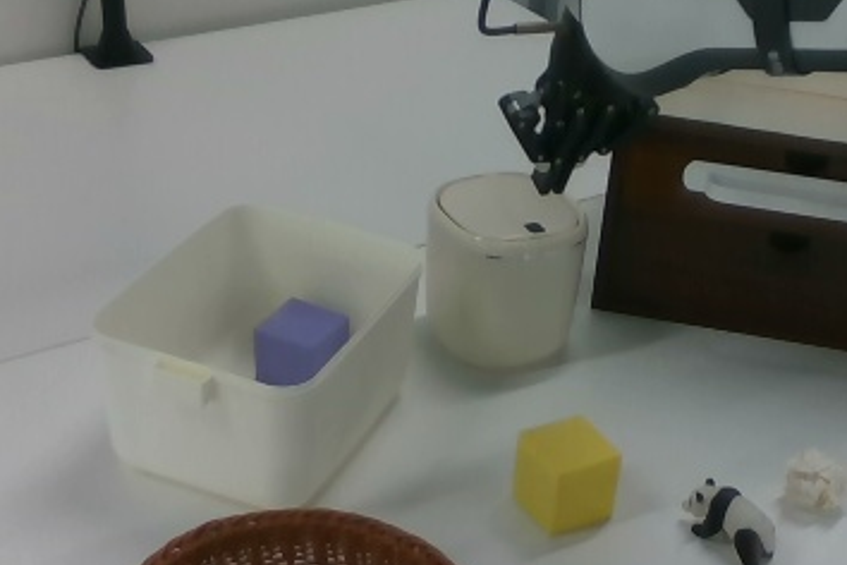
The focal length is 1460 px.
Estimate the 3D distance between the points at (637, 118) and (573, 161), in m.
0.059
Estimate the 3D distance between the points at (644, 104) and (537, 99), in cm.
9.5
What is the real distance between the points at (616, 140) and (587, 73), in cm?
10.9
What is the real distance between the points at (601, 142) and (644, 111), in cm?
4.1
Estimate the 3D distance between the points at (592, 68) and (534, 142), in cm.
8.9
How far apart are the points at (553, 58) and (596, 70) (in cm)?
4.0
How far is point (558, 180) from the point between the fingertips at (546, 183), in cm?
1.2
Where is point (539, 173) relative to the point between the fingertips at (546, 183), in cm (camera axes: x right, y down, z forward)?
-0.6, -0.4, -2.6
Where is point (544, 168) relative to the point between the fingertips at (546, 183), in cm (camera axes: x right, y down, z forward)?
-0.2, -0.8, -3.0
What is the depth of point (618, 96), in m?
1.032
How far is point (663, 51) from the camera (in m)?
0.823
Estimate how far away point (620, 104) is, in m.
1.084
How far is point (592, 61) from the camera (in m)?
1.009
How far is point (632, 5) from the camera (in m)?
0.820
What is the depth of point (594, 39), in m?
0.853
